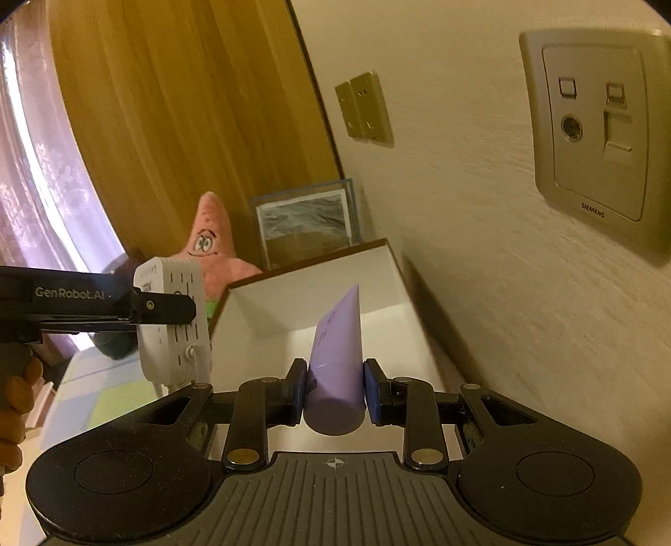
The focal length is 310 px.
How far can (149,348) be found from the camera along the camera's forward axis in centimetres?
19.2

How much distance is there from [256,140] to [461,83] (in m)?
0.481

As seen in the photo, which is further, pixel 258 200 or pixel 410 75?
pixel 258 200

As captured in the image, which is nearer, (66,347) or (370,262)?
(370,262)

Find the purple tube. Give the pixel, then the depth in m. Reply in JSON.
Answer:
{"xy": [337, 357], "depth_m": 0.125}

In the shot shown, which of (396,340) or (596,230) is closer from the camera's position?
(596,230)

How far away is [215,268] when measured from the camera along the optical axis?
540 mm

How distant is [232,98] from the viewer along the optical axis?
497 millimetres

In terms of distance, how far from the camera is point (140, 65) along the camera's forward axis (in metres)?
0.405

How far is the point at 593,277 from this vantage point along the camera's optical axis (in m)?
0.119

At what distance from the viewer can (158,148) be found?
50.5 centimetres

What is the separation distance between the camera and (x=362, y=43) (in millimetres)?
262

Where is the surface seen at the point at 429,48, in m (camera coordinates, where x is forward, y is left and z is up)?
(0.170, -0.068, 0.174)

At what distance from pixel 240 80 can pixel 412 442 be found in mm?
634

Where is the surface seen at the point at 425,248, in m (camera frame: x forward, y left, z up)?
(0.353, -0.106, 0.048)

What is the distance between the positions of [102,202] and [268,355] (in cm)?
48.8

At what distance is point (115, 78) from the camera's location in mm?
400

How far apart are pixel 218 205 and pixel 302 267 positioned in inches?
9.44
